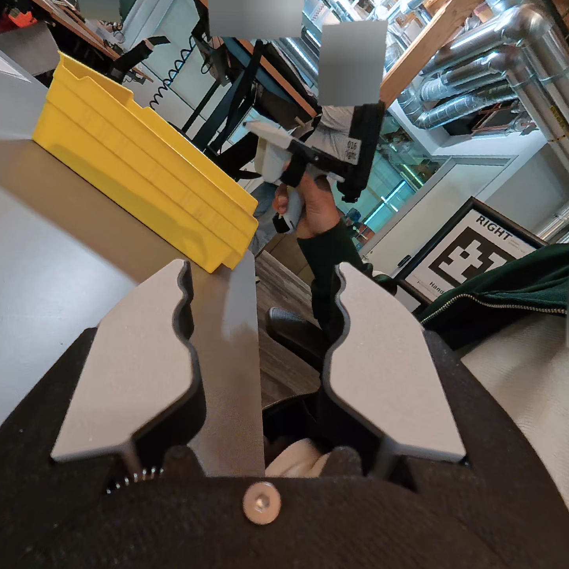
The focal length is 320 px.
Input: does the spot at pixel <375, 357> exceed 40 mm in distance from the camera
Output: yes
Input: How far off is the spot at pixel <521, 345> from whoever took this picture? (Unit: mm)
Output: About 269 mm.
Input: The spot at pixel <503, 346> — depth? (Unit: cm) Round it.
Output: Approximately 28 cm.
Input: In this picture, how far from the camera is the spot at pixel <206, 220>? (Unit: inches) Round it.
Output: 16 in, roughly.
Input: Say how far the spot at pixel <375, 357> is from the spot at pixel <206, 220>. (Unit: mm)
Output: Best guess: 359 mm.
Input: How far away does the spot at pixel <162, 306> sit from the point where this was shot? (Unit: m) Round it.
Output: The camera is 0.10 m from the spot at pixel <162, 306>.
